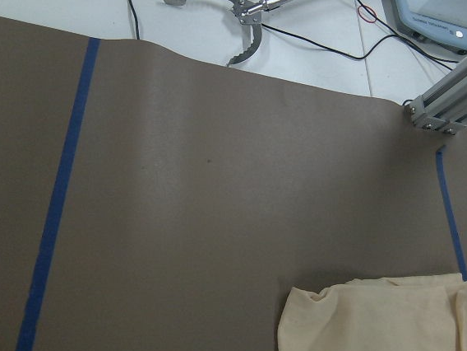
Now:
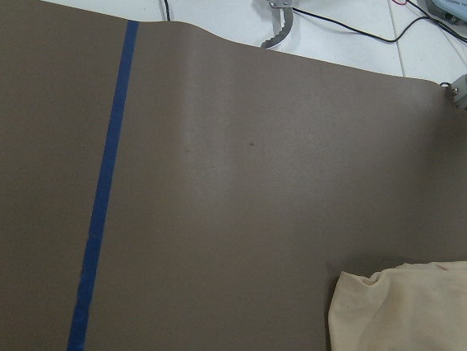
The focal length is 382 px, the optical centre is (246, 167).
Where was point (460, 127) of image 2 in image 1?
[417, 145]
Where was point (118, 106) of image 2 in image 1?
[76, 123]
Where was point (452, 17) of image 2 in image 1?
[420, 36]
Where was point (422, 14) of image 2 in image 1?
[390, 32]
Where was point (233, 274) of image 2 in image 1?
[184, 290]
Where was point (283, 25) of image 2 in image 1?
[252, 42]
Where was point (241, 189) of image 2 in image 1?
[196, 206]
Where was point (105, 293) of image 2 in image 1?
[53, 309]
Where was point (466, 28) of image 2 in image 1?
[433, 46]
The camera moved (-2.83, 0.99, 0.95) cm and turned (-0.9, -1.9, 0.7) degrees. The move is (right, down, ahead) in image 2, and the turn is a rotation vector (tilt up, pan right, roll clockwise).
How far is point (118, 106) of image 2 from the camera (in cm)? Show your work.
Same point in image 1: (76, 123)
Lens distortion: small
With the camera's turn undone = (76, 123) rotated by (0.9, 1.9, -0.7) degrees = (90, 120)
Shift in x = 90 − 118 = -28 px
Pixels from centre = 90 − 246 = -156 px
Depth = (focal length × move right − pixels from centre × move ahead) ÷ shift = (382 × (-2.83) − (-156) × 0.95) ÷ (-28) = (-1081.06 − (-148.2)) ÷ (-28) = -932.86 ÷ (-28) = 33.3 cm
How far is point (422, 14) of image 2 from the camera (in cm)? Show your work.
Same point in image 1: (390, 32)
Lens distortion: small
With the camera's turn undone = (390, 32) rotated by (0.9, 1.9, -0.7) degrees = (404, 22)
Shift in x = 404 − 422 = -18 px
Pixels from centre = 404 − 246 = 158 px
Depth = (focal length × move right − pixels from centre × move ahead) ÷ shift = (382 × (-2.83) − 158 × 0.95) ÷ (-18) = (-1081.06 − 150.1) ÷ (-18) = -1231.16 ÷ (-18) = 68.4 cm
